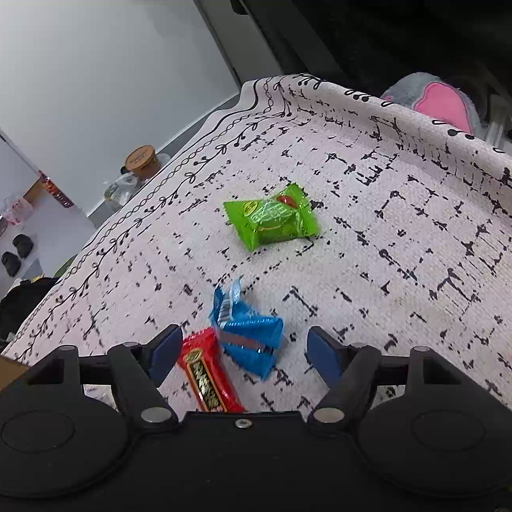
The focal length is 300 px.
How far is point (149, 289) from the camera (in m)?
0.241
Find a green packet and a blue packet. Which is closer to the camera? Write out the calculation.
Green packet: at (279, 217), depth ≈ 19.0 cm
Blue packet: at (249, 336), depth ≈ 15.8 cm
Compare the depths: 15.8 < 19.0
Answer: blue packet
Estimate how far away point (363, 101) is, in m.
0.182
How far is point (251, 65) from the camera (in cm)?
101.6
